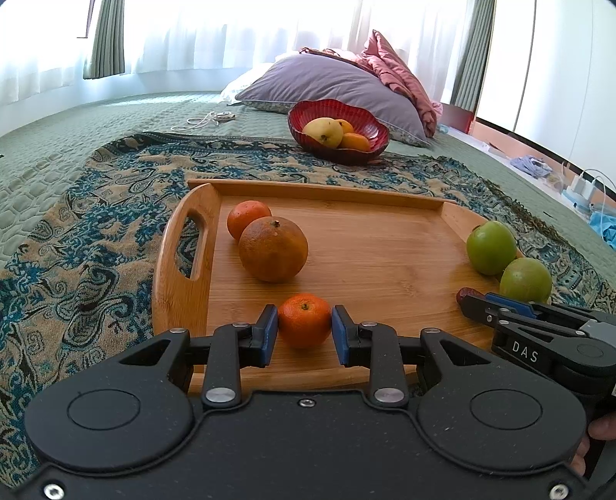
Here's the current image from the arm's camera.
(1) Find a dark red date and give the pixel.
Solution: (464, 294)
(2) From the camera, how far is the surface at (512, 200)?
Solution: 0.534 m
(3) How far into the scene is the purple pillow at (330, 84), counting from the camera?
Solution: 0.864 m
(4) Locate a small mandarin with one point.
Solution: (303, 319)
